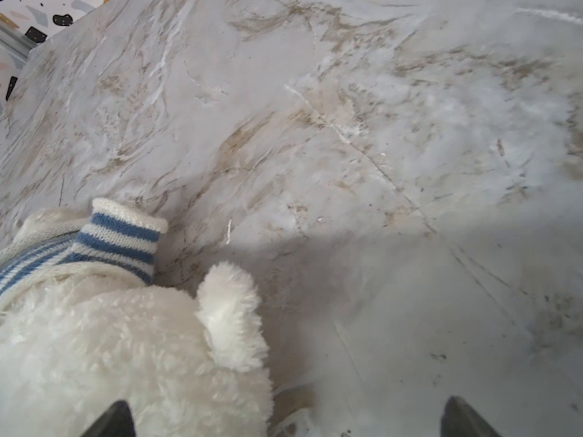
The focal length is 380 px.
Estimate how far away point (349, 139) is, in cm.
24.7
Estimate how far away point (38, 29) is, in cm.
74.9
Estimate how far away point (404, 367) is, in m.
0.179
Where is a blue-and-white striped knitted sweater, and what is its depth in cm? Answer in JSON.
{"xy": [106, 243], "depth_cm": 24.8}
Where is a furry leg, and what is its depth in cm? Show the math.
Position in the image: (226, 295)
Opposite edges: (201, 322), (256, 313)
Size in the image = √((256 - 201)² + (322 - 313)²) = 56 px
Real size ≈ 2.6 cm
Depth = focal length × real size / size in the image = 380 × 2.6 / 56 = 17.6 cm
